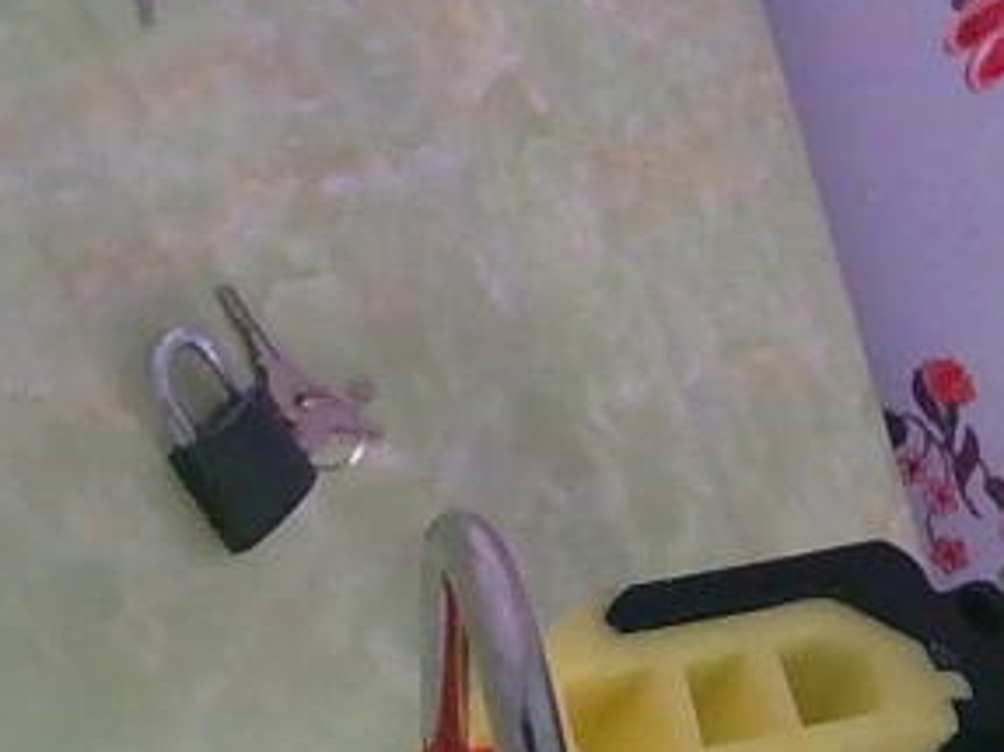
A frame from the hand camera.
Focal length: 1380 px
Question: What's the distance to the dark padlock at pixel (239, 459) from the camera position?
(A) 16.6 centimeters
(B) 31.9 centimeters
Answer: B

